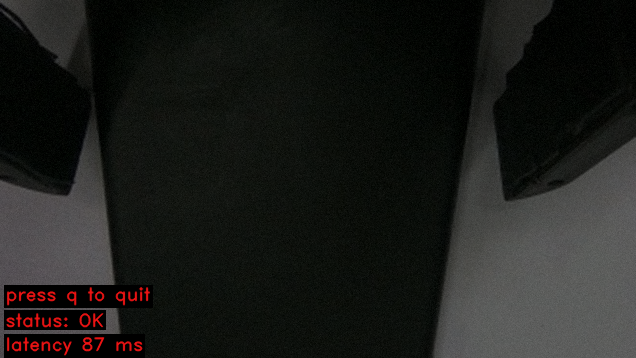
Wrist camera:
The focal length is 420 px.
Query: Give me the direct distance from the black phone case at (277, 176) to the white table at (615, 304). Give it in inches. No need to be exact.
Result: about 4 inches
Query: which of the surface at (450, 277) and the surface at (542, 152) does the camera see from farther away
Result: the surface at (450, 277)
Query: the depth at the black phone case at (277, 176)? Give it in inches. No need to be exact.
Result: about 4 inches
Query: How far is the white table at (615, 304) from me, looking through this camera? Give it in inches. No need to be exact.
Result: about 4 inches
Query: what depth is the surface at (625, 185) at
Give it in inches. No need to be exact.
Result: about 4 inches
